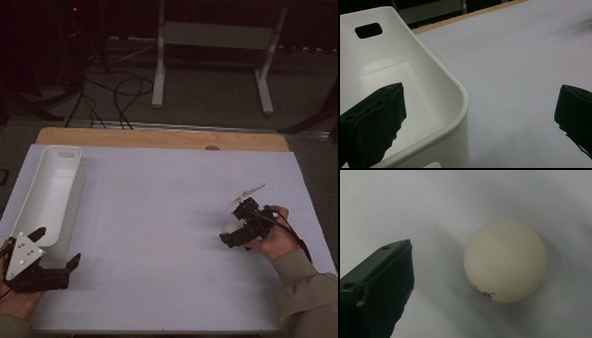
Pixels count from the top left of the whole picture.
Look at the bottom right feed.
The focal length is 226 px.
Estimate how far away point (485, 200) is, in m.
0.138
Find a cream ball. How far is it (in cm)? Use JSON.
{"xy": [505, 260], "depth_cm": 9.3}
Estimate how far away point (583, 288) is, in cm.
13.1
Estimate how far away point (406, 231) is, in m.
0.134
